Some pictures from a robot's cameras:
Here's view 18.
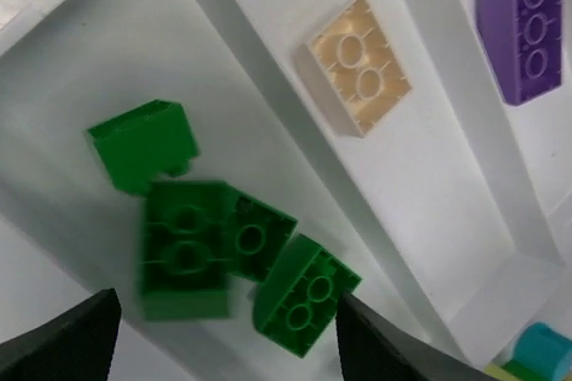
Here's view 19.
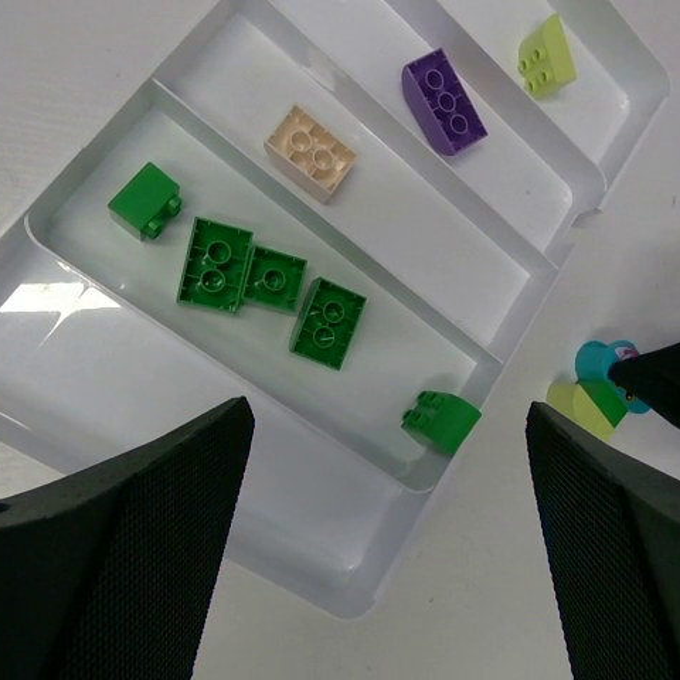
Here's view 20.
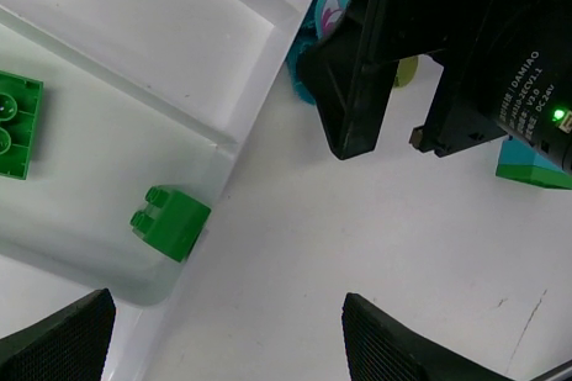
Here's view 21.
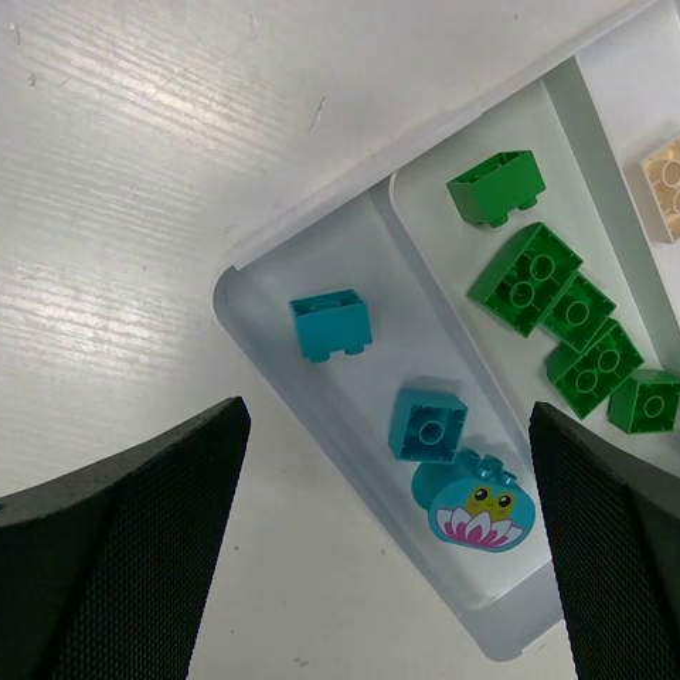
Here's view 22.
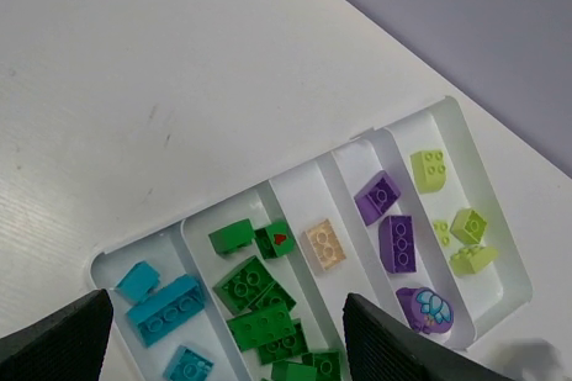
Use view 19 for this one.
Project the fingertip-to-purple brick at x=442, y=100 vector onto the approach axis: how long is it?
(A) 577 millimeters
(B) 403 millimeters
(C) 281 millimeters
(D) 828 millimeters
C
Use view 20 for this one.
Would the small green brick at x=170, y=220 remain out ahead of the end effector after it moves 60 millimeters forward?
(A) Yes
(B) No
A
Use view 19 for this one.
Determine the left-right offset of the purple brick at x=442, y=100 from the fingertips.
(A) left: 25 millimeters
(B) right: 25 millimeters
B
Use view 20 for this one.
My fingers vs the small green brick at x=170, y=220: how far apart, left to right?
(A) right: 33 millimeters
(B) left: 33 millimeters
B
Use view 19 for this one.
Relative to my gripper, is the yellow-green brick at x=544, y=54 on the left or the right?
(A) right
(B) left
A
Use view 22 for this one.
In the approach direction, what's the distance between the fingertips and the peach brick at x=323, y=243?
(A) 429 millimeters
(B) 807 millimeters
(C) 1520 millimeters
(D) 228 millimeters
D
